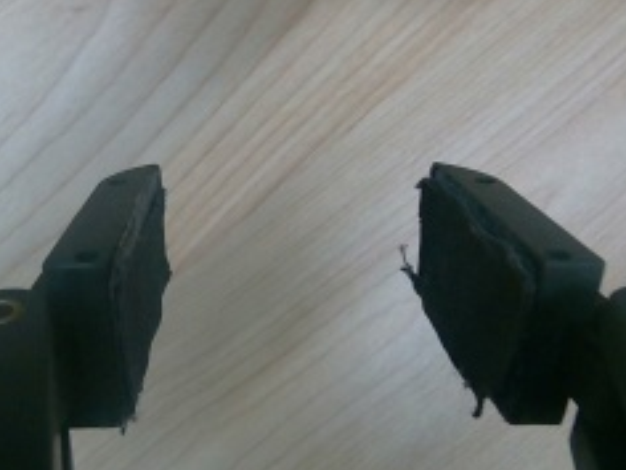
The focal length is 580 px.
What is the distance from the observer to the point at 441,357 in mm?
164

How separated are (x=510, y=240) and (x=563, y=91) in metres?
0.103

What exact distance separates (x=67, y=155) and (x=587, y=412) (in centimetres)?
13.3

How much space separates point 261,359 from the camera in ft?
0.516

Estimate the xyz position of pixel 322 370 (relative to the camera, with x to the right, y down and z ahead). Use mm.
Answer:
(2, 37, 159)

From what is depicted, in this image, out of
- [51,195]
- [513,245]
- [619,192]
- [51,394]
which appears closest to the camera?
[51,394]

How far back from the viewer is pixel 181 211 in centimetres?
15.5

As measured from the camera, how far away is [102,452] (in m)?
0.151

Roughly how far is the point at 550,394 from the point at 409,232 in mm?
82

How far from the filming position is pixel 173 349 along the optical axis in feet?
0.506

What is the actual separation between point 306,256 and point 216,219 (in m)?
0.027

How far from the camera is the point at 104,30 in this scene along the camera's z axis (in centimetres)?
15.3

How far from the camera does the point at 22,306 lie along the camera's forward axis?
7.3cm

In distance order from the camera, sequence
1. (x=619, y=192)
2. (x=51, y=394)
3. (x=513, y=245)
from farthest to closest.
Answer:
(x=619, y=192), (x=513, y=245), (x=51, y=394)

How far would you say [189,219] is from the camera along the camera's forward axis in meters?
0.156

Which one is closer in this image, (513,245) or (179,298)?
(513,245)

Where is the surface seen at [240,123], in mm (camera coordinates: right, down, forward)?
(-20, -31, 158)

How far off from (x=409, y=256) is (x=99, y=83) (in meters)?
0.098

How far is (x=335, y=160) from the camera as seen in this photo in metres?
0.161

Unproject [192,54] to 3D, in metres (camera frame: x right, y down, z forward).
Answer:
(-0.034, -0.050, 0.157)

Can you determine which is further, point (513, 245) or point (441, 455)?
point (441, 455)

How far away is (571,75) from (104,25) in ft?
0.436

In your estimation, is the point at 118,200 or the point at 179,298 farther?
the point at 179,298
